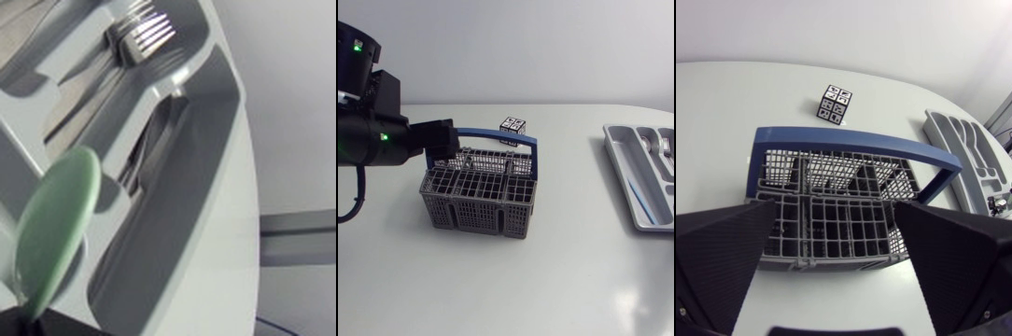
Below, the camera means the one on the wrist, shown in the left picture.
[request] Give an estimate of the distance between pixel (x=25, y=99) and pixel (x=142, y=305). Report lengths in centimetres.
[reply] 12.7 centimetres
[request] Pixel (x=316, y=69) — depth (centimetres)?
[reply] 63.9 centimetres
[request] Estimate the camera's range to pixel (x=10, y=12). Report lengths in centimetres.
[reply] 21.6 centimetres
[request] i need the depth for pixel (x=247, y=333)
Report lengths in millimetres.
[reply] 480 millimetres
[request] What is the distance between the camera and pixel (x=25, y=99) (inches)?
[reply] 6.3 inches
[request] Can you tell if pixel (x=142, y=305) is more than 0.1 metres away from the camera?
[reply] yes
